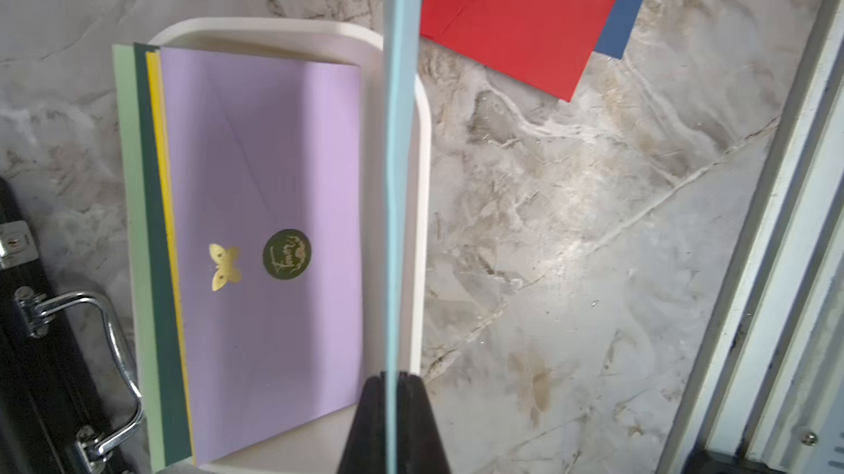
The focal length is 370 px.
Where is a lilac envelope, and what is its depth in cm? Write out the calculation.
Location: (263, 119)
Endpoints: (260, 57), (276, 434)
Span in the image = sqrt((276 - 260)**2 + (434 - 57)**2) = 377 px
Real span ~ 21.0 cm
Depth = focal length * real span / span in the image = 370 * 21.0 / 377 = 20.6 cm
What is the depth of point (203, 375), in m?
0.209
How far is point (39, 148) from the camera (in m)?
0.267
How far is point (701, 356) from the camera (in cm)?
26.7
